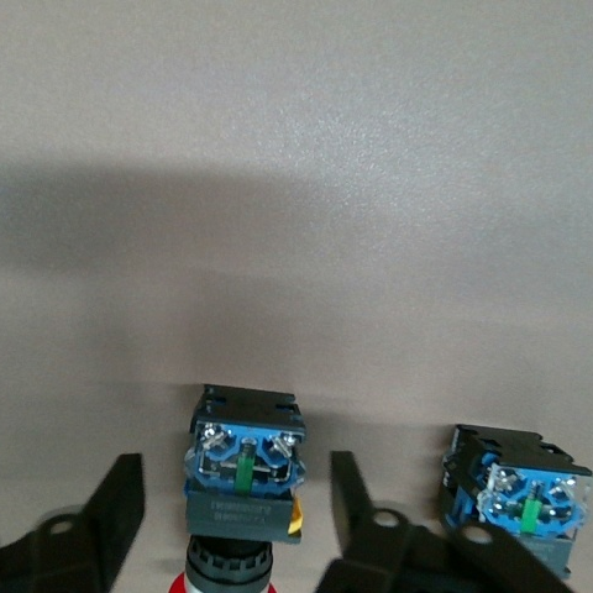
(1) How far must I translate sideways so my jaws align with the button at (241,475)? Tell me briefly.
Solution: Roughly 0.3 centimetres to the right.
